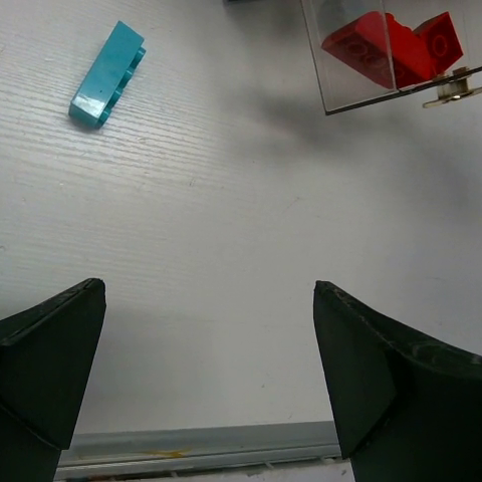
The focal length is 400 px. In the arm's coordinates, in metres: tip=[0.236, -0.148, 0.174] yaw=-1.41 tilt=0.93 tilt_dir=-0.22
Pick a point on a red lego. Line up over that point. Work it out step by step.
Red lego: at (359, 44)
Where the gripper would land: (120, 258)
Error right in the picture ≈ 0.116 m
Error up in the picture ≈ 0.131 m
Picture right, in the arm's axes = (cos(yaw), sin(yaw)) = (cos(-1.41), sin(-1.41)) = (0.160, -0.987)
Picture up, in the arm's axes = (-sin(yaw), cos(yaw)) = (0.987, 0.160)
Move = error right × picture right + error up × picture up = 0.116 × (0.160, -0.987) + 0.131 × (0.987, 0.160) = (0.148, -0.094) m
Goal = tip + move = (0.236, -0.148) + (0.148, -0.094) = (0.384, -0.242) m
Distance to move = √(0.148² + (-0.094)²) = 0.175 m
Already lined up (within 0.02 m)? 0.175 ≥ 0.02, so no
